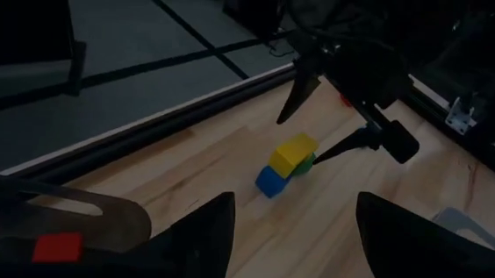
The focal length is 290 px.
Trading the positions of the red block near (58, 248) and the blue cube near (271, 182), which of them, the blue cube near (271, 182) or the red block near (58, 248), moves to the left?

the blue cube

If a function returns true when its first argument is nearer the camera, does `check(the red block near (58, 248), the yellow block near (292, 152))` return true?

yes

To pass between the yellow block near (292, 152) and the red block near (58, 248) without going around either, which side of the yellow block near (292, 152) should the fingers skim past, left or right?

left

